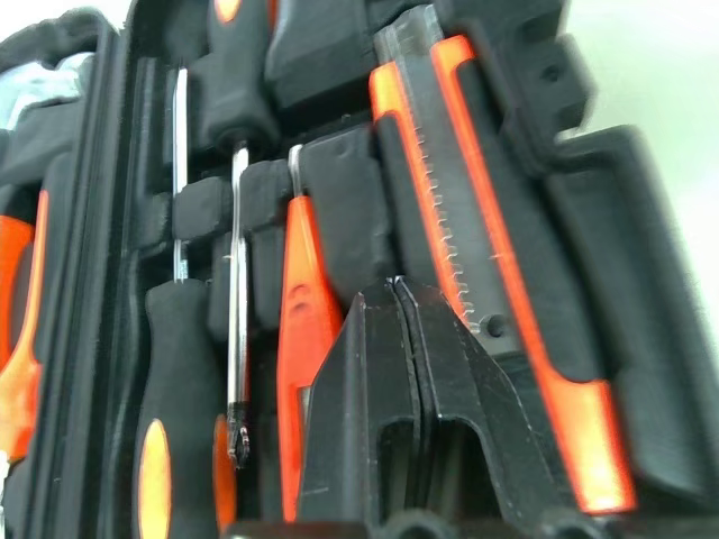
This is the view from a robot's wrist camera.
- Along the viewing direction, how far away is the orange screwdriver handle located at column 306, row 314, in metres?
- About 0.107 m
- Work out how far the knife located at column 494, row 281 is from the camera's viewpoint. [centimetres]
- About 9.8 cm
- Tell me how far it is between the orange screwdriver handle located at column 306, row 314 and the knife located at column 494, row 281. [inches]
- About 1.7 in
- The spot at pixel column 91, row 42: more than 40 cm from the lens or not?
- No
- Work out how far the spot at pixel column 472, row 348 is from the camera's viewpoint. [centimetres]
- About 7.6 cm
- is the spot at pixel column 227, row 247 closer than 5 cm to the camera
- No
